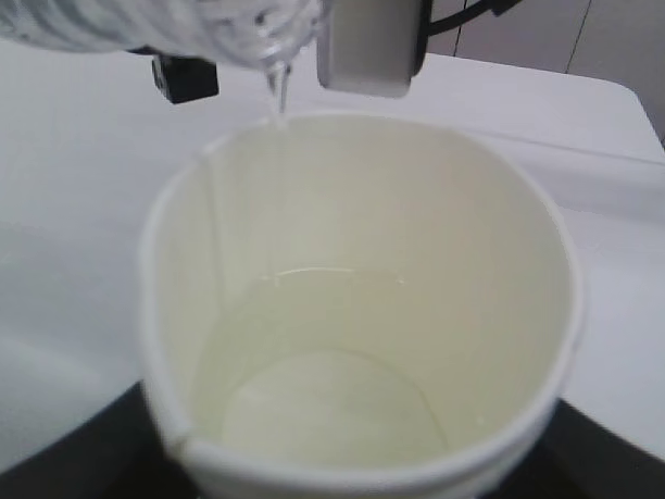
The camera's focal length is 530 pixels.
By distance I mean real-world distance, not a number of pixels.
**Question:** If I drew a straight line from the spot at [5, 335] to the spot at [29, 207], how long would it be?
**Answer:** Best guess: 9.0 cm.

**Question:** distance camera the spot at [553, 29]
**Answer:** Maybe 140.2 cm.

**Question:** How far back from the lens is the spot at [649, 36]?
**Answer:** Roughly 133.9 cm.

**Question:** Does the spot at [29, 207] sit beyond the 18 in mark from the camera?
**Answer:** nope

